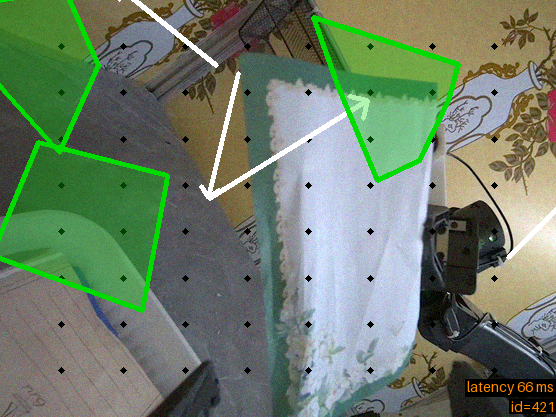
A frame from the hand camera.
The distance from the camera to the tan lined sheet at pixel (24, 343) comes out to 26.9 cm.
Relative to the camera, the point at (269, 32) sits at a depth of 68.2 cm.
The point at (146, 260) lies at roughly 43.7 cm from the camera.
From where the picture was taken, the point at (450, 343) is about 27.7 cm away.
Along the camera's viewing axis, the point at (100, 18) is 52.5 cm out.
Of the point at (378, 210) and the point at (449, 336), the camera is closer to the point at (378, 210).
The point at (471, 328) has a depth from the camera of 27.6 cm.
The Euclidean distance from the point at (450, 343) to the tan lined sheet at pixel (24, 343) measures 39.1 cm.
